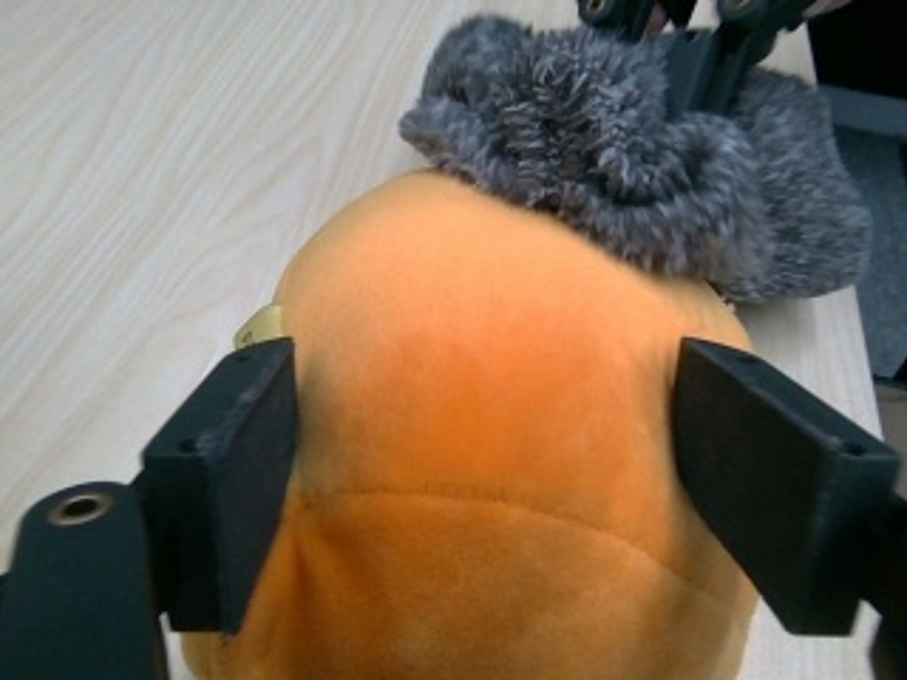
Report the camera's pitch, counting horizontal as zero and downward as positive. 54°
